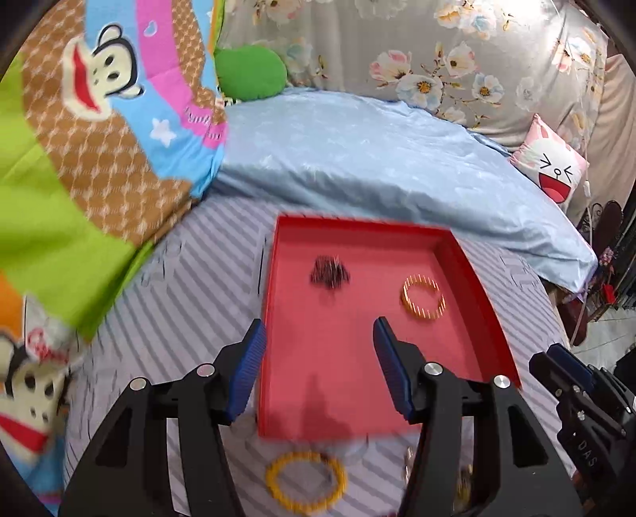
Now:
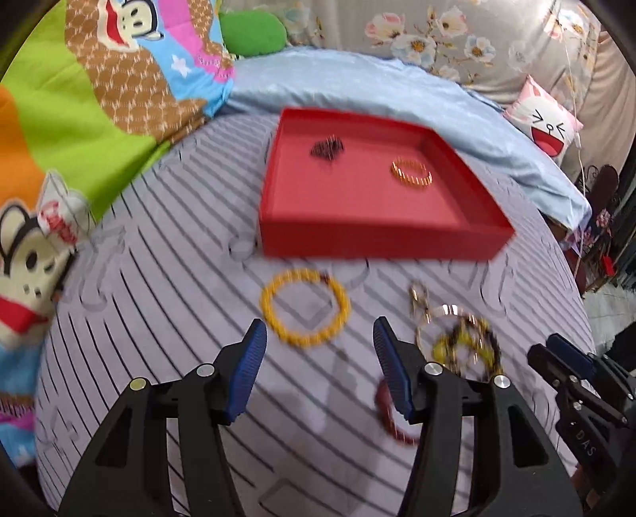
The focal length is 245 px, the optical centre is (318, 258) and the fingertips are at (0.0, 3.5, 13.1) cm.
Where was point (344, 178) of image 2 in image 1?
[347, 314]
